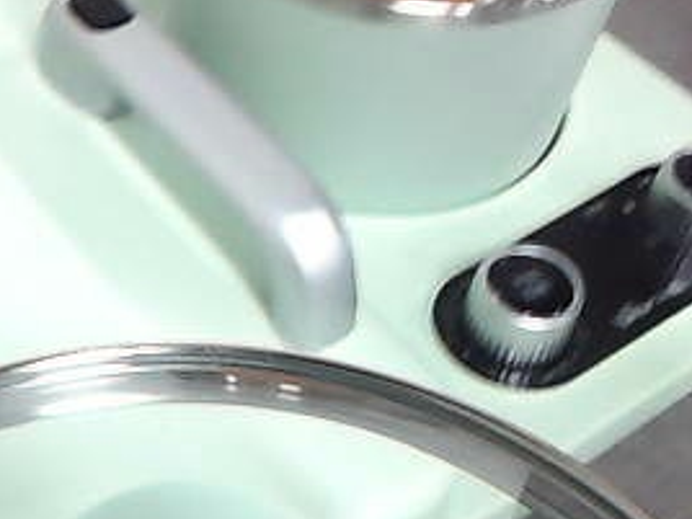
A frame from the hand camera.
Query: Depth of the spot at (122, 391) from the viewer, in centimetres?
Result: The camera is 18.2 centimetres from the spot at (122, 391).
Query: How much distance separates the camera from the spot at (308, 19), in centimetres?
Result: Roughly 34.9 centimetres from the viewpoint.
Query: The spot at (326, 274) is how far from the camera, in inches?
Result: About 12.3 inches from the camera.
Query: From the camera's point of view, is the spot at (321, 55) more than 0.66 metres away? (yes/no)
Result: No.
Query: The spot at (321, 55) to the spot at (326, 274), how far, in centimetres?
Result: Roughly 7.8 centimetres.
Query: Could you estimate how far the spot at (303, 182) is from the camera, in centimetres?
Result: Somewhere near 31.6 centimetres.
